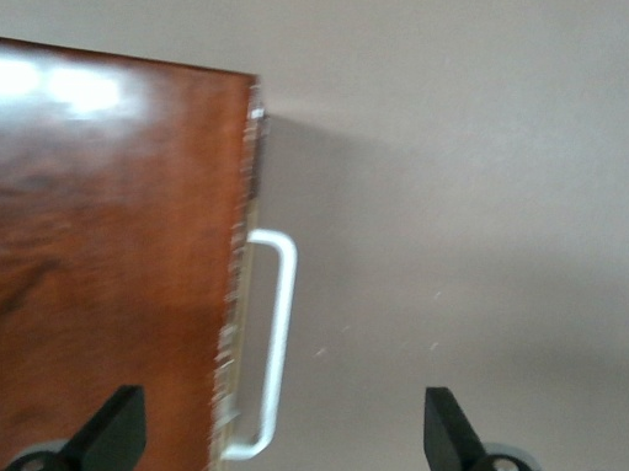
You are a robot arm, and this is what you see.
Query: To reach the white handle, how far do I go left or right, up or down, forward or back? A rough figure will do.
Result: 72 mm to the left, 205 mm down, 333 mm forward.
